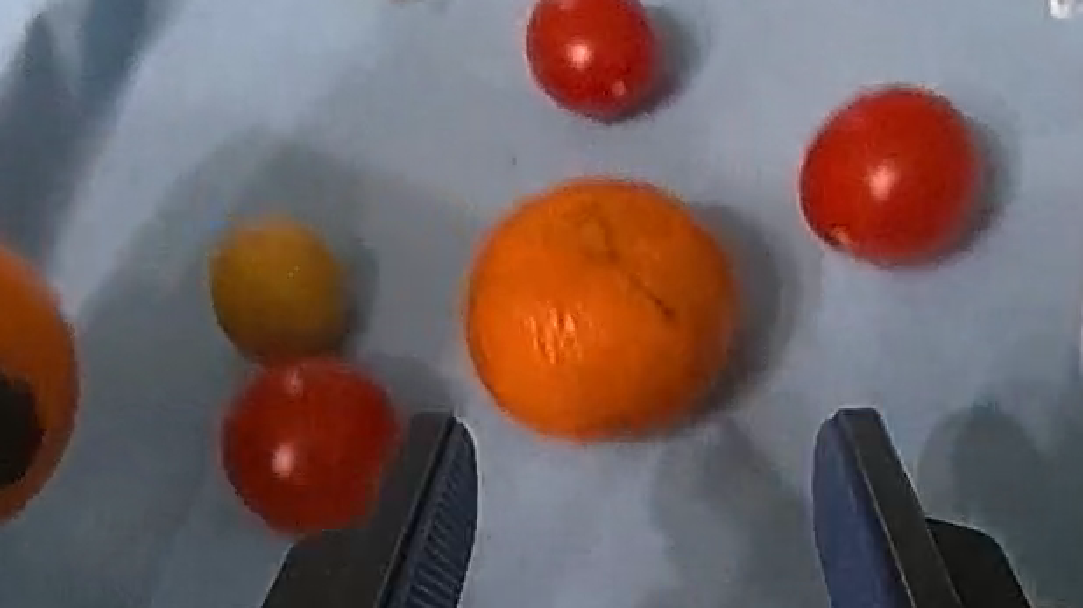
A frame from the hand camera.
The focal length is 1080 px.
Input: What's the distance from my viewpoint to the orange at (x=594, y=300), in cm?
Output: 15.0 cm
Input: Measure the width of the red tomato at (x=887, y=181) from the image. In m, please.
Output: 0.029 m
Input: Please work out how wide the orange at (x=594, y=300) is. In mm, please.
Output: 40 mm
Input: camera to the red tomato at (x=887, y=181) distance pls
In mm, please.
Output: 164 mm
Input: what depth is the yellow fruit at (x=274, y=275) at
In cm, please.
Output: 18.8 cm
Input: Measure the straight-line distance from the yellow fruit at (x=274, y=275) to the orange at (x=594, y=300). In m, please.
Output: 0.072 m
